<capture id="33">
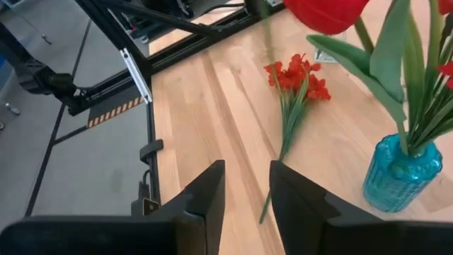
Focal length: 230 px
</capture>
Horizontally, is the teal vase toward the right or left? right
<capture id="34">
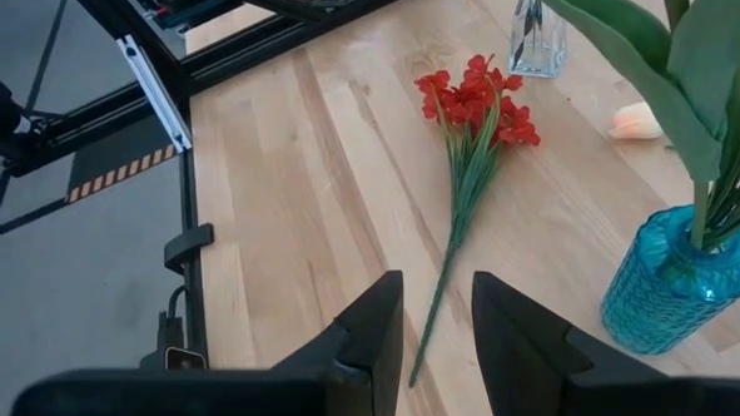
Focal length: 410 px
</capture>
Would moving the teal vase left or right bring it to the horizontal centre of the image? left
